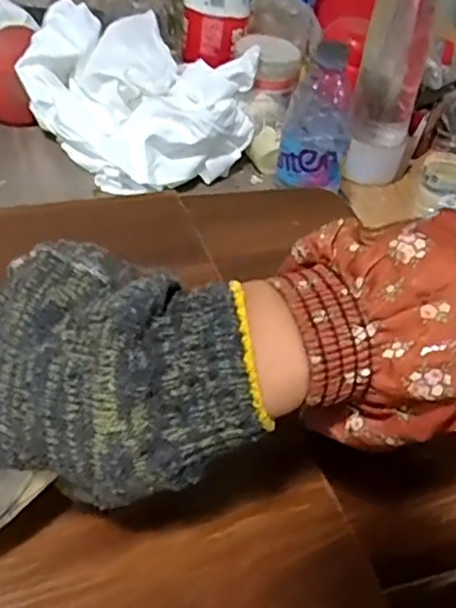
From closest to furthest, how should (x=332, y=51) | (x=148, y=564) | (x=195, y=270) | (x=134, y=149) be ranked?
(x=148, y=564) → (x=195, y=270) → (x=332, y=51) → (x=134, y=149)

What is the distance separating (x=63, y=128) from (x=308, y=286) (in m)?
0.55

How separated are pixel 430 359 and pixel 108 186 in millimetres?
541

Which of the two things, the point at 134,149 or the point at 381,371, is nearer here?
the point at 381,371

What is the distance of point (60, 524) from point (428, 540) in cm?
18.2

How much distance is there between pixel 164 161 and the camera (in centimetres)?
69.6

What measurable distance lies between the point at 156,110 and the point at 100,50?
0.12 m

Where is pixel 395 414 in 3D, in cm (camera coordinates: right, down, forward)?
(6.6, 4.4, 25.4)

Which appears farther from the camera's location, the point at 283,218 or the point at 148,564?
the point at 283,218

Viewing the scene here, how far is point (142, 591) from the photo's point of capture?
0.902 feet

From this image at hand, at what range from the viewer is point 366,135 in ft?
2.50

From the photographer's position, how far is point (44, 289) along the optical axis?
0.24 m

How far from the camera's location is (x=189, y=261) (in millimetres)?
439

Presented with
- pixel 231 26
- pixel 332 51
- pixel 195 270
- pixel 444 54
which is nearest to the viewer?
pixel 195 270

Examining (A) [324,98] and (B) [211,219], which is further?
(A) [324,98]

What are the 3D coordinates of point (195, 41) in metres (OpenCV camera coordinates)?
(-0.041, -0.331, 0.817)

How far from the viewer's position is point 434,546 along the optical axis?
322 millimetres

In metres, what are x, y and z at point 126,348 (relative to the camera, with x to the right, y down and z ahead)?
(-0.034, 0.015, 0.219)

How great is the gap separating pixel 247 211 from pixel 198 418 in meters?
0.31

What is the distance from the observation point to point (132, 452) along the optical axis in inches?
8.72

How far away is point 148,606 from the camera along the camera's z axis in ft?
0.89

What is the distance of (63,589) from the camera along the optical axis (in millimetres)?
276

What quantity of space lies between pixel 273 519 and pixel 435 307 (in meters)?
0.14
